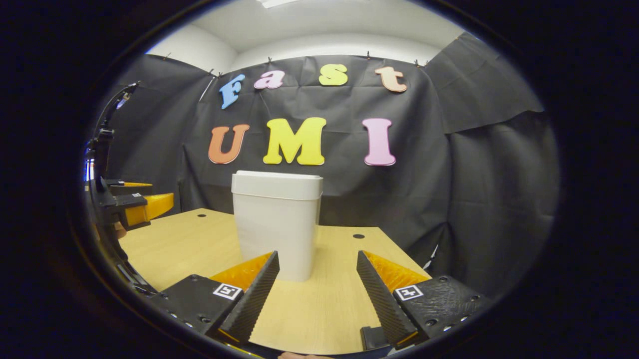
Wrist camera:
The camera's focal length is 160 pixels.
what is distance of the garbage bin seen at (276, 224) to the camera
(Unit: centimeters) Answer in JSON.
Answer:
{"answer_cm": 31.1}
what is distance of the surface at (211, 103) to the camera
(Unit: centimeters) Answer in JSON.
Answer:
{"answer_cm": 85.5}
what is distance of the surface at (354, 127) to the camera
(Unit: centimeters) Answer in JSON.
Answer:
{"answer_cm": 80.3}
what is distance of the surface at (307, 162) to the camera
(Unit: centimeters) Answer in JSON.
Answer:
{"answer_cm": 83.8}
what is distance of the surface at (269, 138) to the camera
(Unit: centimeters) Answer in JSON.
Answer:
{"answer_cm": 86.0}
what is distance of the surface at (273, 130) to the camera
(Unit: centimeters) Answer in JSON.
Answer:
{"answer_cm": 85.3}
